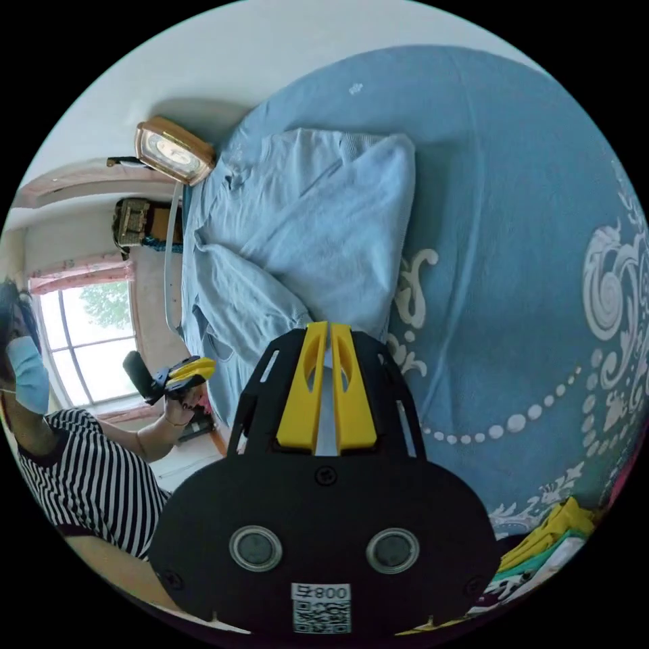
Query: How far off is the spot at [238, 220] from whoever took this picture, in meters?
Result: Close to 0.383 m.
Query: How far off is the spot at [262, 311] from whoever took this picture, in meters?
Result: Close to 0.351 m.
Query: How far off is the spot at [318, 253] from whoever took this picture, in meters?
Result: Close to 0.255 m.
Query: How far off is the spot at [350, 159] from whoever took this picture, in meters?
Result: Close to 0.186 m.
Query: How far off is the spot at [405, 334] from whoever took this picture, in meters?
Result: Close to 0.206 m.
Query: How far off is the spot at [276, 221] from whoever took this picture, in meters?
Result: Close to 0.294 m.
